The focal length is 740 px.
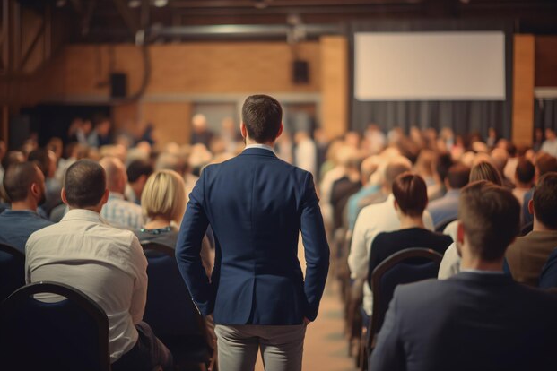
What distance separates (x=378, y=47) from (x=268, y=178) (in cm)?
1318

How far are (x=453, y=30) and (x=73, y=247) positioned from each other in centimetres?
1358

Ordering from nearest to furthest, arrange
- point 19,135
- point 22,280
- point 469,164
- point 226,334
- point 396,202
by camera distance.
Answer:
point 226,334 → point 22,280 → point 396,202 → point 469,164 → point 19,135

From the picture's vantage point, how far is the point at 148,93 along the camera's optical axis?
53.4 feet

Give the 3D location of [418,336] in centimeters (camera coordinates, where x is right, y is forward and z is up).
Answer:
(33, 173, -36)

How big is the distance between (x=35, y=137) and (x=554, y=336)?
1265 cm

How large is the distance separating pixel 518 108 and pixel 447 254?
1343 centimetres

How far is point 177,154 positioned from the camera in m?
7.84

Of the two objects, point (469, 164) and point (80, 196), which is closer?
point (80, 196)

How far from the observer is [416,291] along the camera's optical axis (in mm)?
1738

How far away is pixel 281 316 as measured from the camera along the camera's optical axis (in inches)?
93.3

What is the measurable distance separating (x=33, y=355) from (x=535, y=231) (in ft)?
6.54

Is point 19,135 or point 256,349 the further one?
point 19,135

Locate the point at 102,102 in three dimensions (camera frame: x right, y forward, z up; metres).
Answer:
(-3.90, 16.33, 1.84)

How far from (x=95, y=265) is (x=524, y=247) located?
170 cm

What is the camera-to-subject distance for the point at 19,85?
47.9ft

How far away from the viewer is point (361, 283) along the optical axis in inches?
172

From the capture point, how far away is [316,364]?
4.63 m

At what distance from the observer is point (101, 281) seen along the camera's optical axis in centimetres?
256

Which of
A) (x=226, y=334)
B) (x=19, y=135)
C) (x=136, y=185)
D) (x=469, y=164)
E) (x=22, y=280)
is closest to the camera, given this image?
(x=226, y=334)

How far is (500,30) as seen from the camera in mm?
15030

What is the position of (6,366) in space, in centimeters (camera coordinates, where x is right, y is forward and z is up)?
(-86, 233, -57)

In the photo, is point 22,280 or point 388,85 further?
point 388,85
